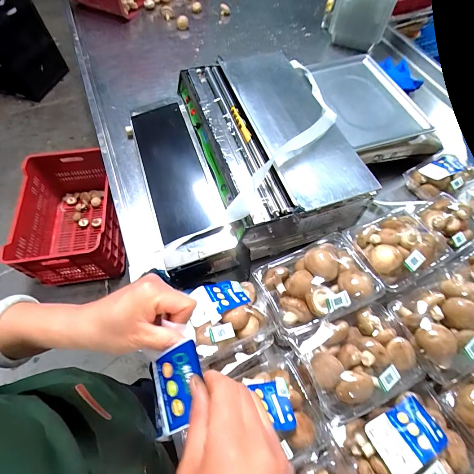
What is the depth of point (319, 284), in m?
0.430
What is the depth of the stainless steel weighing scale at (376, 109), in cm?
78.4
